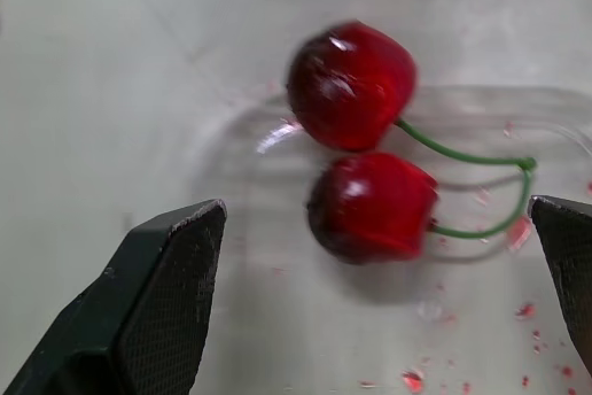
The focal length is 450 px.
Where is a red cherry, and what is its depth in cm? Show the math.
Pixel: (352, 75)
Endpoints: (313, 136), (381, 33)
Apparent span = sqrt((381 - 313)**2 + (136 - 33)**2) = 123 px
Real span ~ 3.2 cm
Depth = focal length * real span / apparent span = 450 * 3.2 / 123 = 11.7 cm
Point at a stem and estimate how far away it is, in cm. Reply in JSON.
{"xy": [526, 163], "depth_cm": 11.8}
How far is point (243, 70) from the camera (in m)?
0.130
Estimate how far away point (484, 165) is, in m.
0.119
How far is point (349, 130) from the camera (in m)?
0.111
